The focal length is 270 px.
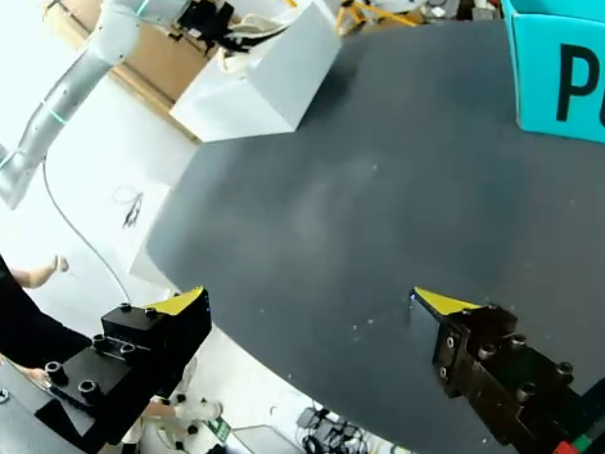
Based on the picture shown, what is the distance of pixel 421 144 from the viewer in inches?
12.47

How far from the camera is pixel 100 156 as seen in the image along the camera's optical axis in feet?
3.726

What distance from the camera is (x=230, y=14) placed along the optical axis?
39.4cm

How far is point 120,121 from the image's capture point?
1160 mm

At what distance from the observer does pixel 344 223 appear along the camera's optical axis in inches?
13.29

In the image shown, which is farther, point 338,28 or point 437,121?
point 338,28

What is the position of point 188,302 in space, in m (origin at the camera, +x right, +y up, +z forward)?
(-0.043, -0.030, 0.095)

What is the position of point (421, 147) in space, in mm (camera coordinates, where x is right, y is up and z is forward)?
(154, 100, 315)

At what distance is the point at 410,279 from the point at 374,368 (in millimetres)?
99

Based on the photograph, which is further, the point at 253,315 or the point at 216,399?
the point at 216,399

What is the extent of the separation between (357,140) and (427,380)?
329mm

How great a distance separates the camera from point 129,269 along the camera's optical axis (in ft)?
3.414

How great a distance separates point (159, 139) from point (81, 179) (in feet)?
1.718

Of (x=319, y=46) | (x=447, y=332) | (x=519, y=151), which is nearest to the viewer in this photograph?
(x=447, y=332)

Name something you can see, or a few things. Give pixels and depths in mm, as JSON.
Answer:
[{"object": "black table", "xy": [385, 175], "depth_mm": 331}]

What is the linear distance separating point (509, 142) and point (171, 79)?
4.917ft

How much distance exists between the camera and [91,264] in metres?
1.213

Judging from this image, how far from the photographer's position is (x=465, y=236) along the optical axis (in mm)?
243
